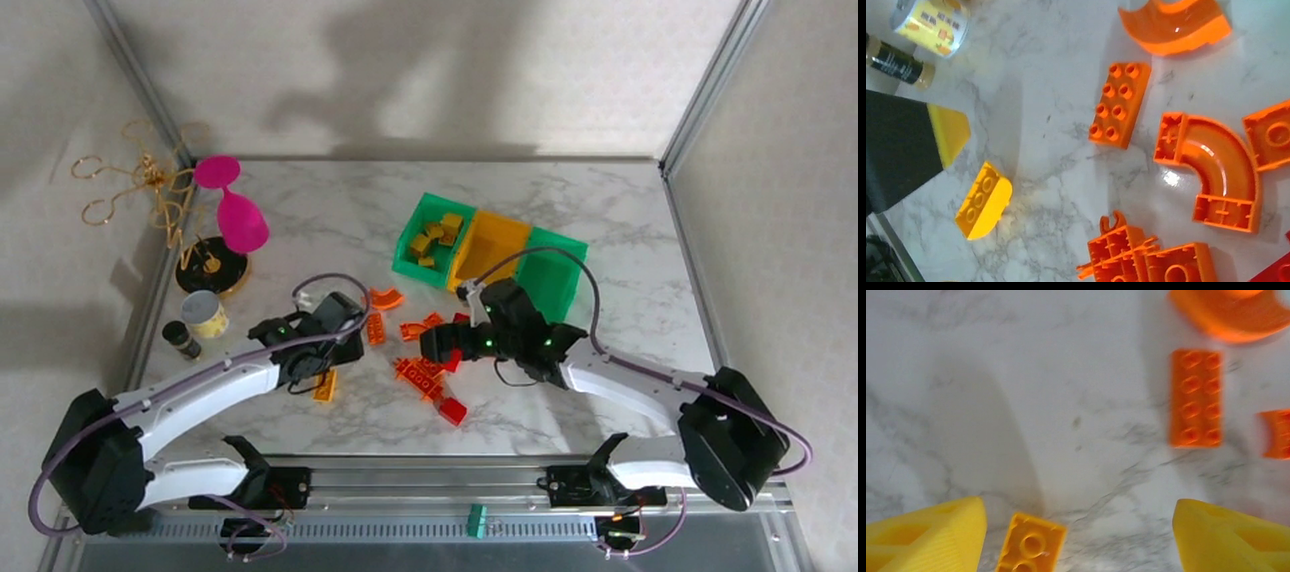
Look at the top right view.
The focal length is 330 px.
1. Longest side of the flat orange brick at <1120, 104> — how long, in mm?
62
